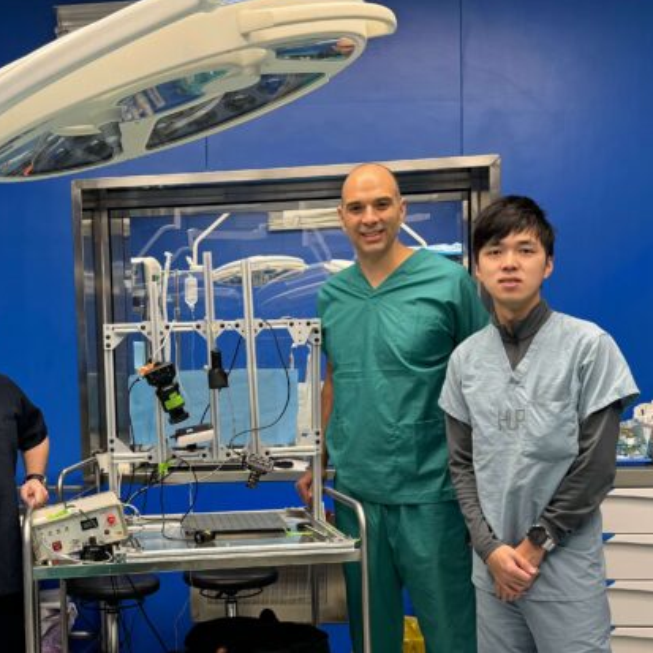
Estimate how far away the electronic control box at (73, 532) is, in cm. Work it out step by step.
Edges: (30, 542), (126, 519)
Actual span ≈ 27.0 cm
Apparent span = √((126 - 30)² + (542 - 519)²) = 99 px
Focal length ≈ 1060 px
Distance = focal length × actual span / apparent span = 1060 × 27.0 / 99 = 289.1 cm
